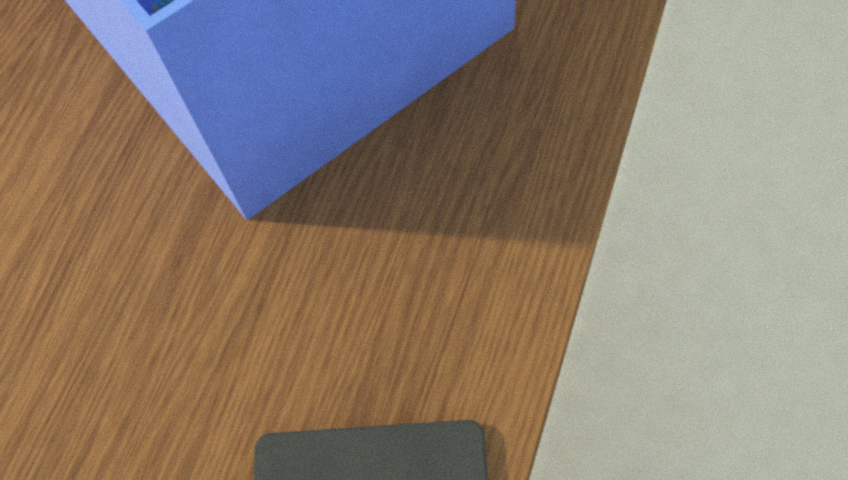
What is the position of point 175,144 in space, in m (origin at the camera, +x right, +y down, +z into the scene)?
(-0.190, -0.073, 0.691)

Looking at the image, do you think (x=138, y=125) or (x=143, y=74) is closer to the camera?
(x=143, y=74)

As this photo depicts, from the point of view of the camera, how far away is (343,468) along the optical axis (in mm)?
572

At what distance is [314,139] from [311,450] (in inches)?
8.49

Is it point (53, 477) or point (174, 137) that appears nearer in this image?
point (53, 477)

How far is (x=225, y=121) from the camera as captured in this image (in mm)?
558

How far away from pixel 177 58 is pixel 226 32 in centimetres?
3.1

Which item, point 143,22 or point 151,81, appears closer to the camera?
point 143,22

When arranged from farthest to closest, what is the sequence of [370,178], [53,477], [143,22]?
[370,178], [53,477], [143,22]

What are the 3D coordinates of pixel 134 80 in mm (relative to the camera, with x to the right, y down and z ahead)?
(-223, -123, 696)

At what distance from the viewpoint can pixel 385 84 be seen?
2.137 ft

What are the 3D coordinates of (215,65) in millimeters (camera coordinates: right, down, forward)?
(-119, -99, 515)

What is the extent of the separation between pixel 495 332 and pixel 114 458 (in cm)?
26.5

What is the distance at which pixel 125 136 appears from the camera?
69.7cm

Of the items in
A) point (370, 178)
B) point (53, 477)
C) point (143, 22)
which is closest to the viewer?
point (143, 22)

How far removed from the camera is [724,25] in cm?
174.7

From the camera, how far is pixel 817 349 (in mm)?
1468

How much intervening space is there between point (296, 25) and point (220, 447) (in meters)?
0.275

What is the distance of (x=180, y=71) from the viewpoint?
19.66 inches

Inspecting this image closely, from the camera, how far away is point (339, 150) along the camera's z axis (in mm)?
676

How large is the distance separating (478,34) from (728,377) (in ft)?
3.176

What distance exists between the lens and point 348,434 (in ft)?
1.906

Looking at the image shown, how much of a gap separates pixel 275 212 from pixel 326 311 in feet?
0.289
